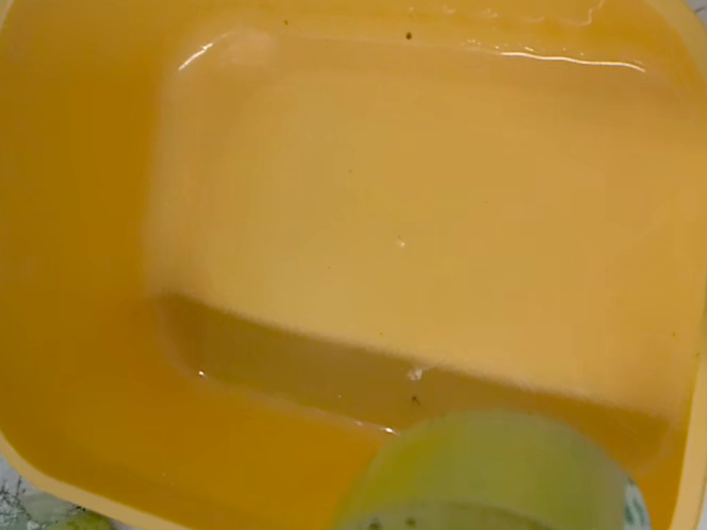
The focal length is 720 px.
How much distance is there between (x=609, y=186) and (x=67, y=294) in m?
0.199

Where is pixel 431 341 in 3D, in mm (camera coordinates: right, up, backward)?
(29, -25, -259)

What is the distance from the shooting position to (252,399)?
0.305m

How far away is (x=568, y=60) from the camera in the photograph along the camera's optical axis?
0.730 feet

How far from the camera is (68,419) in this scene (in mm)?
291

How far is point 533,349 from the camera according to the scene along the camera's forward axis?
0.237 meters

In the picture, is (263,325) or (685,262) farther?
(263,325)

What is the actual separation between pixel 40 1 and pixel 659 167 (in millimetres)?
205

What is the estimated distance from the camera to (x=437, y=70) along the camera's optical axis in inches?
9.88

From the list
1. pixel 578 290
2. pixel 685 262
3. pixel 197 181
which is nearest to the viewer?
pixel 685 262

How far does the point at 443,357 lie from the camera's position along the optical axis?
0.843 feet

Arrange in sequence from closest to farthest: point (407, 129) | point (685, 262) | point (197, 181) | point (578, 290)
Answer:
point (685, 262), point (578, 290), point (407, 129), point (197, 181)

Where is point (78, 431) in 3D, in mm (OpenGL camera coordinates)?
(-84, -50, -287)

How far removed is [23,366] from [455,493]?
9.24 inches

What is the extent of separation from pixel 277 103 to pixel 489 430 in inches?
8.48

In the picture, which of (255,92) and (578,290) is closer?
(578,290)

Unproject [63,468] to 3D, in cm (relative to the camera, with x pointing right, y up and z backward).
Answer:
(-8.3, -5.8, -27.2)

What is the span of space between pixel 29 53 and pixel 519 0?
0.551ft

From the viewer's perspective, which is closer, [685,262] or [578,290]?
[685,262]

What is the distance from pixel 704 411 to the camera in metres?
0.150

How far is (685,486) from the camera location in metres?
0.152

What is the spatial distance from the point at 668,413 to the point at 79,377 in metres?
0.207

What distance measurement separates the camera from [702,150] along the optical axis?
7.80 inches
